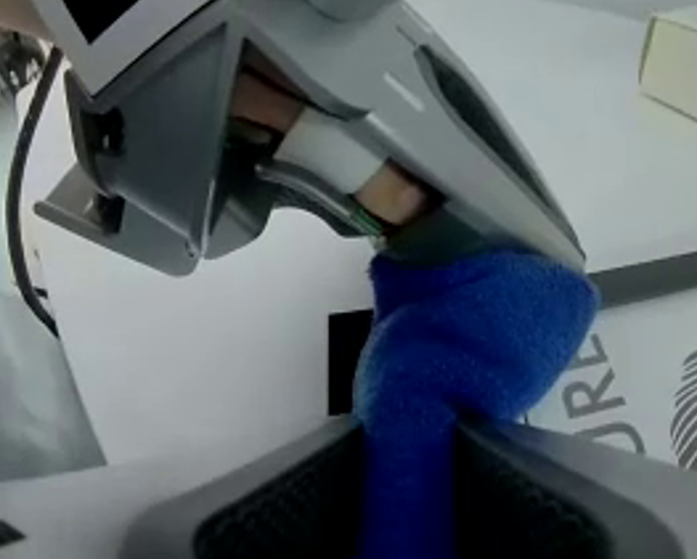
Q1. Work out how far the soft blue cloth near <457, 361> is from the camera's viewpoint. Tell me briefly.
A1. Roughly 0.088 m from the viewpoint.

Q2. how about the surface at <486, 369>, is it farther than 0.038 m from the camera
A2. Yes

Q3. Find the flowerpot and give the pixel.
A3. This image doesn't seem to have a flowerpot in it.

